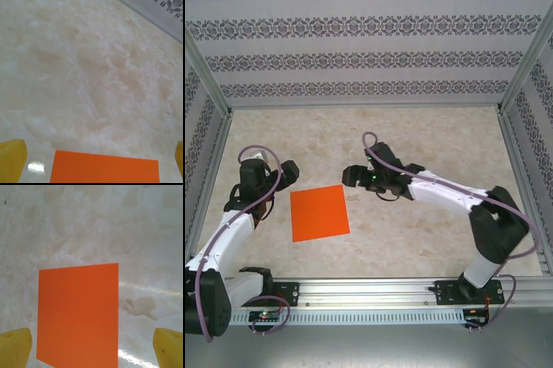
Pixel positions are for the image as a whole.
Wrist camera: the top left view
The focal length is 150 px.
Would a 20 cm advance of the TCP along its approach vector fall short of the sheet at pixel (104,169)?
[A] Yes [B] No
[B]

